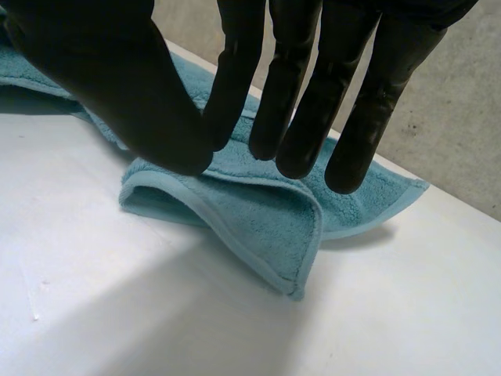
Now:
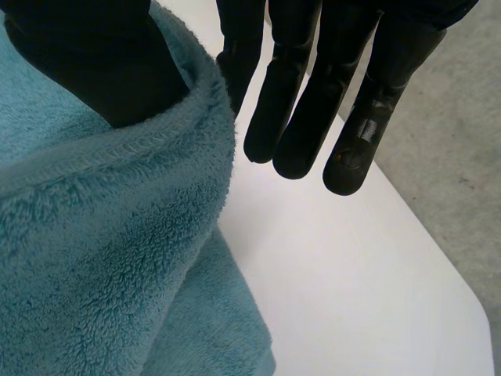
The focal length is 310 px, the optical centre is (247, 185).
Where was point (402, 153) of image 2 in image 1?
[457, 164]
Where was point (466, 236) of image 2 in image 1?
out of view
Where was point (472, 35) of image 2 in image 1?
[476, 34]
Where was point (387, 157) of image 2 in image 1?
[442, 174]
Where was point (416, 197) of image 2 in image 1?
[495, 204]
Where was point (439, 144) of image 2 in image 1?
[494, 142]
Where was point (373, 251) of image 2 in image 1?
[491, 276]
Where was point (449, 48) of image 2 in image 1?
[459, 53]
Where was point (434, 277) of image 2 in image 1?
out of view
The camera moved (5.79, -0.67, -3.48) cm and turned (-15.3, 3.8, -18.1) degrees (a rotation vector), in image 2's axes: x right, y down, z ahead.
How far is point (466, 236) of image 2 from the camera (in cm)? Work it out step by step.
Same point in image 1: out of view, so can't triangulate
Depth ~ 58.1 cm
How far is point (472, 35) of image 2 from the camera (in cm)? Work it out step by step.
Same point in image 1: (476, 34)
Lens distortion: small
With the camera's turn undone = (476, 34) rotated by (15.3, -3.8, 18.1) degrees = (527, 18)
Shift in x = 527 - 472 = 55 px
Pixels from centre = 527 - 247 = 280 px
Depth = (focal length * move right - pixels from centre * move ahead) / shift = (310 * 5.79 - 280 * (-3.48)) / 55 = (1794.9 - (-974.4)) / 55 = 2769.3 / 55 = 50.4 cm
